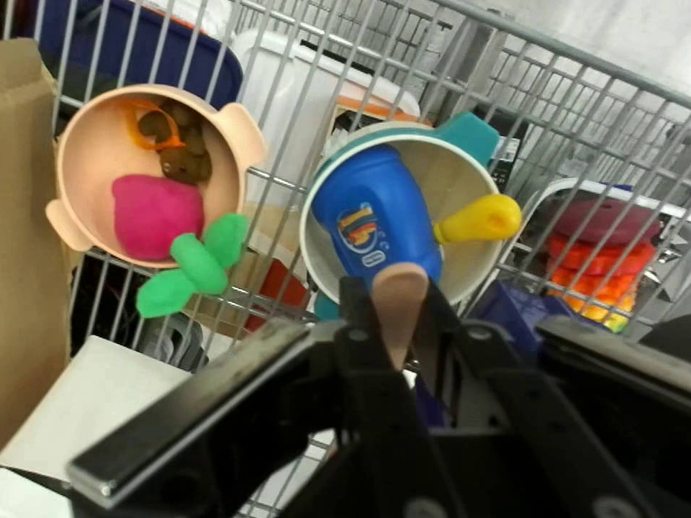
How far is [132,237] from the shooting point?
0.335 meters

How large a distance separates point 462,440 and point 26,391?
0.427 metres

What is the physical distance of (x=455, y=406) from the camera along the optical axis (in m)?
0.135

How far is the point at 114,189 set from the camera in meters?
0.353

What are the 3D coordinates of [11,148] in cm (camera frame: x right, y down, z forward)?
(-20.7, -6.9, 31.1)

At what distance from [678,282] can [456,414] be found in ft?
3.226

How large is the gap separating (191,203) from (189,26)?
425 millimetres

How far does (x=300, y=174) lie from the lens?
29.59 inches

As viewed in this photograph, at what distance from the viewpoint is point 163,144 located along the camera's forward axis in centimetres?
33.5

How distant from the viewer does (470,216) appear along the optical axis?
1.054 ft

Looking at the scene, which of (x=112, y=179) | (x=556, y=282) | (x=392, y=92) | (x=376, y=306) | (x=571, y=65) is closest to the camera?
(x=376, y=306)

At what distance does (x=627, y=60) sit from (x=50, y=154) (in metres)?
1.040

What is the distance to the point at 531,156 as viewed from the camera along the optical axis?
3.197 feet

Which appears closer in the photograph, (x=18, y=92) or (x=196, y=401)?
(x=196, y=401)

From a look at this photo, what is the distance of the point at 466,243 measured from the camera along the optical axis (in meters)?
0.348

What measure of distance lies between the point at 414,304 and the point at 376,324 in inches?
1.02

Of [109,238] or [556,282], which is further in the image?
[556,282]

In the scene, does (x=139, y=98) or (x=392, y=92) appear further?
(x=392, y=92)

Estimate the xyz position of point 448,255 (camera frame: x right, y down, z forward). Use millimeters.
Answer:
(68, -2, 358)

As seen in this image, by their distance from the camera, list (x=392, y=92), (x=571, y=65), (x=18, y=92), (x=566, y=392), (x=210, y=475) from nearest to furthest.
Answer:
(x=210, y=475) → (x=566, y=392) → (x=18, y=92) → (x=392, y=92) → (x=571, y=65)

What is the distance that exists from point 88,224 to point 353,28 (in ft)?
2.380

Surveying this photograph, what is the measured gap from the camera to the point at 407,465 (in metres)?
0.084

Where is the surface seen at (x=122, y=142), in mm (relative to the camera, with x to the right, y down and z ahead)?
(-150, -79, 345)
